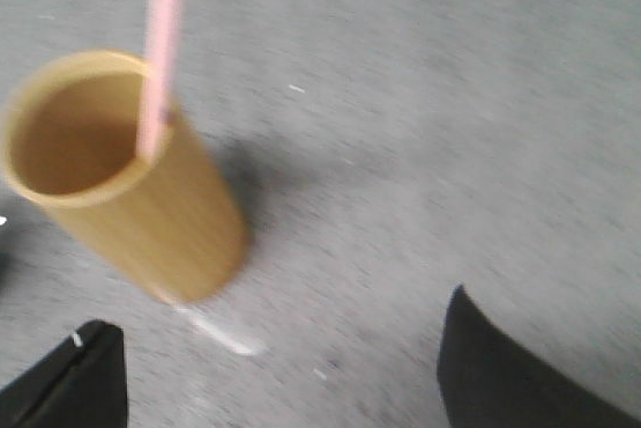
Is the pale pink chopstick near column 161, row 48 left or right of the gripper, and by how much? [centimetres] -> 4.2 left
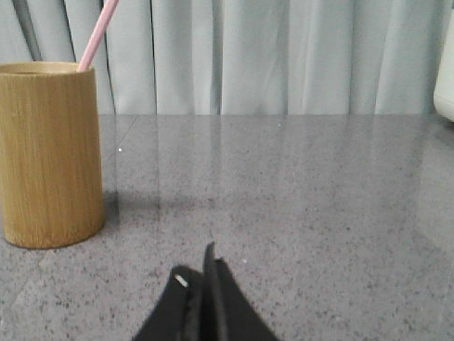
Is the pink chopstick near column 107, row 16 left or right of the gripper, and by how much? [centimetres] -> 6.6 left
